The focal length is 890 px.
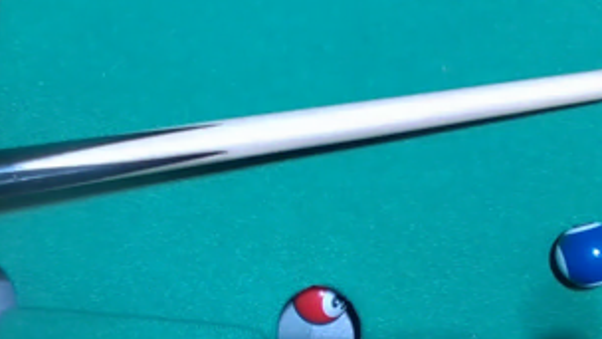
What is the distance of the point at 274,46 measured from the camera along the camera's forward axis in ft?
1.224

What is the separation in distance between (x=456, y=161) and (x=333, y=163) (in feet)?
0.165

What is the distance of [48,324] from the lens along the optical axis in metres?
0.353

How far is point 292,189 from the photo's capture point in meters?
0.370

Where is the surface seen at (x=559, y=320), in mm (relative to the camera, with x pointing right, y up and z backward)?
(106, -62, -372)

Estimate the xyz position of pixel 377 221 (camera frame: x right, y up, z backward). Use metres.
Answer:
(0.031, -0.021, -0.371)

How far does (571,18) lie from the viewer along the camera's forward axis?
37.9 centimetres

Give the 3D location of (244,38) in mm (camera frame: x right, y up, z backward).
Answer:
(-23, 53, -372)

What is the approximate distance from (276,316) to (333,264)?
0.032 meters

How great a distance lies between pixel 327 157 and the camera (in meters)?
0.372

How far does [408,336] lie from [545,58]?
0.126 m

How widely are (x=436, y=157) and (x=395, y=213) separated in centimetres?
2.8

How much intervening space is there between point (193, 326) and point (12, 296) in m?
0.091

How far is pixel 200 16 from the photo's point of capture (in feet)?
1.219

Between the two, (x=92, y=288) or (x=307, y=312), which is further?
(x=307, y=312)

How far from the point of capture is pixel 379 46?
37.5 cm

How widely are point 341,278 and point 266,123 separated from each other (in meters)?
0.072

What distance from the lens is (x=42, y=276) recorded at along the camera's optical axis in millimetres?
362

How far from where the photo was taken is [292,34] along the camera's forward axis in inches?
14.71
